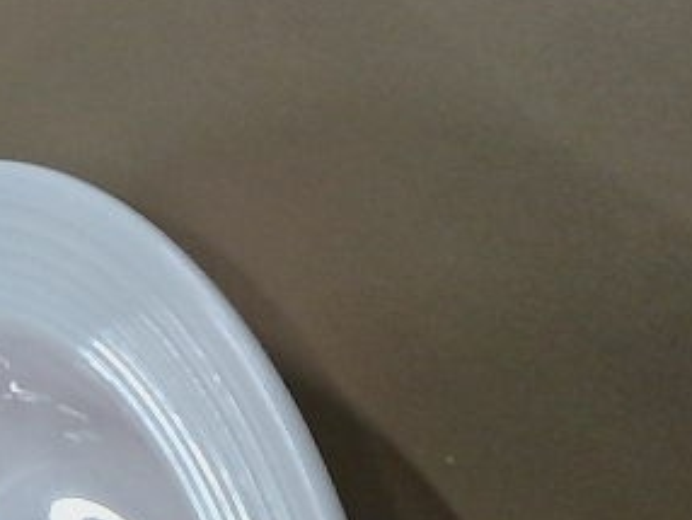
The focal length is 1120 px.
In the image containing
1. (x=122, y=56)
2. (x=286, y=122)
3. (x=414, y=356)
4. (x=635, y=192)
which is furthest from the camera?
(x=122, y=56)

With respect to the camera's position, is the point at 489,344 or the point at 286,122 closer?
the point at 489,344

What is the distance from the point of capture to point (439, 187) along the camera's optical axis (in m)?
0.187

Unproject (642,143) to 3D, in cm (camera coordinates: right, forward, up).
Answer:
(4.3, 16.7, 1.7)

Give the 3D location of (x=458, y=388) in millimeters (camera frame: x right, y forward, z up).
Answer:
(18, 182, -21)

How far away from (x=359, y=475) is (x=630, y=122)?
73 millimetres

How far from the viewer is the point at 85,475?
206 millimetres

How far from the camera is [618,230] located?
0.168 meters

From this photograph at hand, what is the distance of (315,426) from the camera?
199 mm

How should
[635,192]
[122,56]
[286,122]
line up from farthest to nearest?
1. [122,56]
2. [286,122]
3. [635,192]

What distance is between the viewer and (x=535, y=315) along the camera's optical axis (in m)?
0.175

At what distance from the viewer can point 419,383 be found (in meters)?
0.187

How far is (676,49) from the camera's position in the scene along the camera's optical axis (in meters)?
0.165

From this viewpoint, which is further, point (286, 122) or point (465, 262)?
point (286, 122)

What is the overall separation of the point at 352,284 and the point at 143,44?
0.077m

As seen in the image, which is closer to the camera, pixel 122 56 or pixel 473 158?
pixel 473 158

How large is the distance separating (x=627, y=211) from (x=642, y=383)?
0.082 ft

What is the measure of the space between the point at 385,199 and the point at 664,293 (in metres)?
0.051

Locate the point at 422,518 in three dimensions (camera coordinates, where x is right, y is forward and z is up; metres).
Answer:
(0.012, 0.184, -0.042)

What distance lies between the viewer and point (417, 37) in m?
0.192

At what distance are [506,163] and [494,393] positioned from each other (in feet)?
0.119

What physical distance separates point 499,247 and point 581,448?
3.3 centimetres

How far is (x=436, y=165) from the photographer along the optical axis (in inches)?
7.39
